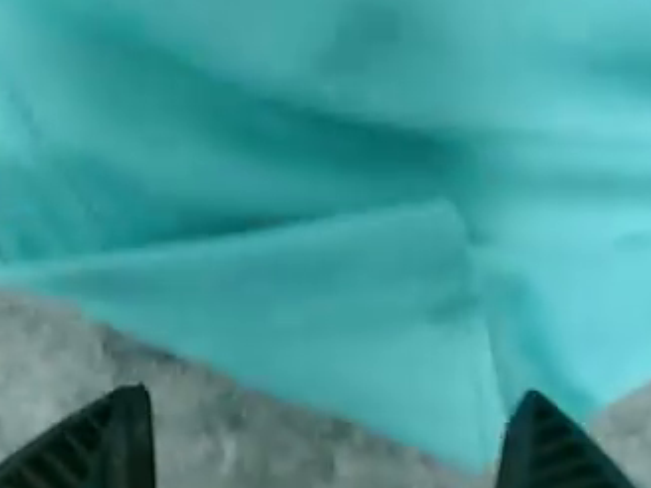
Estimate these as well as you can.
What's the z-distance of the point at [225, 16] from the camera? 15.9 cm
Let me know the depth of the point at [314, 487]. 17.8 cm
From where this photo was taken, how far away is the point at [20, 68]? 15.8 cm
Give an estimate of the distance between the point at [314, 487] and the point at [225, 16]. 9.2 cm
